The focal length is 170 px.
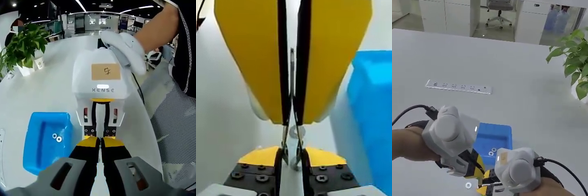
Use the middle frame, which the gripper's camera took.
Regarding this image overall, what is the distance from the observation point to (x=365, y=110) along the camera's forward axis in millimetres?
144

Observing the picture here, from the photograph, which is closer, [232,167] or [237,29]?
[237,29]

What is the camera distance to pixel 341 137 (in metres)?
0.159

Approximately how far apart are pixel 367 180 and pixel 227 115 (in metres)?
0.158

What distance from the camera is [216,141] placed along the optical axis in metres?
0.152

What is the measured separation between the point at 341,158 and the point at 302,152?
25 millimetres

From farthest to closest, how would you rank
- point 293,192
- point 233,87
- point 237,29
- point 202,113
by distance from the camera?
1. point 233,87
2. point 202,113
3. point 293,192
4. point 237,29

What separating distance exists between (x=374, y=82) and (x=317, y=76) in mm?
164

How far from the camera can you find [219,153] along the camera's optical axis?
145 millimetres

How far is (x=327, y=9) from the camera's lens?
43 mm

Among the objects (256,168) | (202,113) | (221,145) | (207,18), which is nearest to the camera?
(256,168)

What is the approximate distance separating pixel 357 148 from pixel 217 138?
141mm

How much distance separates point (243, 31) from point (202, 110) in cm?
16.1

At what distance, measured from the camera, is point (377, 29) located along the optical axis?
0.286 metres

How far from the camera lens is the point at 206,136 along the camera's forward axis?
0.506ft

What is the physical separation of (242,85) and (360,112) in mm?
140

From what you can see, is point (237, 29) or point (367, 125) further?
point (367, 125)

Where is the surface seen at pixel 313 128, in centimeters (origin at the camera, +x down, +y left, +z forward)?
(3.1, -2.0, 16.6)

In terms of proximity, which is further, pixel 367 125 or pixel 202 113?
pixel 202 113

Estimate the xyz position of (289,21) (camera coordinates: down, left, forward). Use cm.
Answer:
(-14.5, 0.8, 28.9)

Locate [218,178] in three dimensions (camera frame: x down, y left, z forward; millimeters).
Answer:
(78, 70, 130)

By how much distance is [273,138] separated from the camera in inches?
6.22

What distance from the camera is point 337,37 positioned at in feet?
0.152
